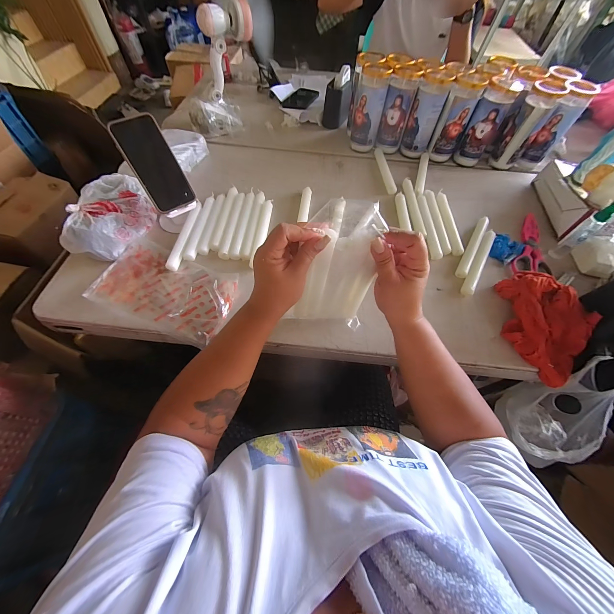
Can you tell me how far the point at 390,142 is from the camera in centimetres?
75.8

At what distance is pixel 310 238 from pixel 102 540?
311 mm

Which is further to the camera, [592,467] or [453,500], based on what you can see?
[592,467]

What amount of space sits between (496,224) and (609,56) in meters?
1.611

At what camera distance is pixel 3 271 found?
0.894 meters

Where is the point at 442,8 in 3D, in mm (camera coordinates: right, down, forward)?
(505, -1114, 973)

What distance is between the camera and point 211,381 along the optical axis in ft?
1.022

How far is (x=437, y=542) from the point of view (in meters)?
0.170

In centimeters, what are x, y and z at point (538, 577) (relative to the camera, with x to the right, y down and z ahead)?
(15.4, 18.1, 17.4)

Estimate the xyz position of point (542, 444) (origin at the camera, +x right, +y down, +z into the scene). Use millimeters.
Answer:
(413, 242, 457)

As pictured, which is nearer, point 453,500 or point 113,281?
point 453,500

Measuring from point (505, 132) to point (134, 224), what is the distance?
0.966 metres

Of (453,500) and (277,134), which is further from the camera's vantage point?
(277,134)

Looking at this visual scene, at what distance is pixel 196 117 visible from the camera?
0.758m

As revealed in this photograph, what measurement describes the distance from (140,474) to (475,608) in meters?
0.277

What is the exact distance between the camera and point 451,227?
588mm

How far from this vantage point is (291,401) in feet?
2.198

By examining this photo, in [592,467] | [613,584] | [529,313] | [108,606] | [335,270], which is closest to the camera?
[108,606]

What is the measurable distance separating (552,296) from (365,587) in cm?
53.1

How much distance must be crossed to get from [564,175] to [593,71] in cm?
140.2

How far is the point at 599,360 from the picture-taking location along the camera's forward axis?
40.8cm

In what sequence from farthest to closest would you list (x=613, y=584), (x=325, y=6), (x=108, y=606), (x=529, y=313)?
1. (x=325, y=6)
2. (x=529, y=313)
3. (x=613, y=584)
4. (x=108, y=606)

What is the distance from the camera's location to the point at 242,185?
65.6 cm
